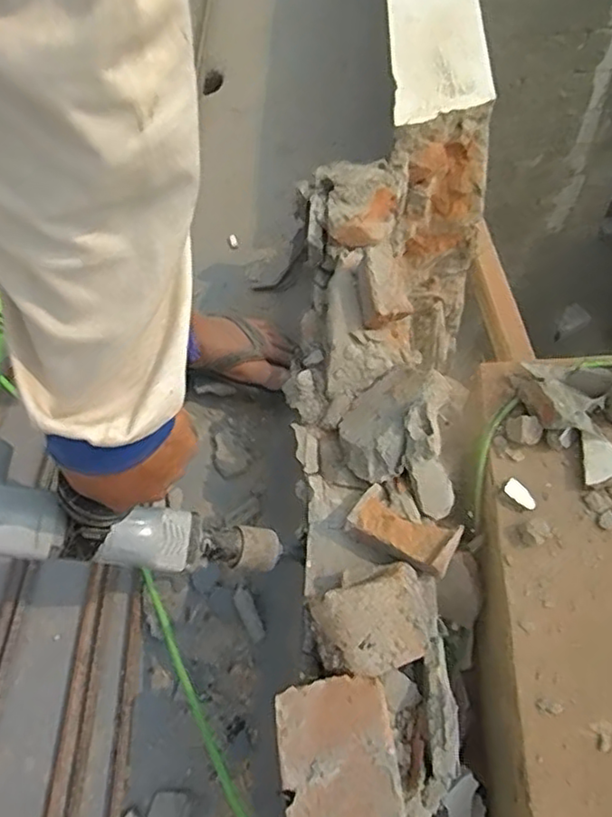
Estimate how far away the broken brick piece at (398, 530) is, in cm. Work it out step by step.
Opposite edges: (353, 506), (454, 555)
Actual size ≈ 10.4 cm
Size in the image = √((454 - 353)² + (555 - 506)²) = 112 px
Focal length ≈ 650 px
Distance = focal length × actual size / size in the image = 650 × 10.4 / 112 = 60.4 cm
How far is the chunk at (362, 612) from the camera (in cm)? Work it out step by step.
Opposite edges: (318, 652), (426, 606)
Actual size ≈ 10.0 cm
Size in the image = √((426 - 318)² + (652 - 606)²) = 117 px
Distance = focal length × actual size / size in the image = 650 × 10.0 / 117 = 55.6 cm
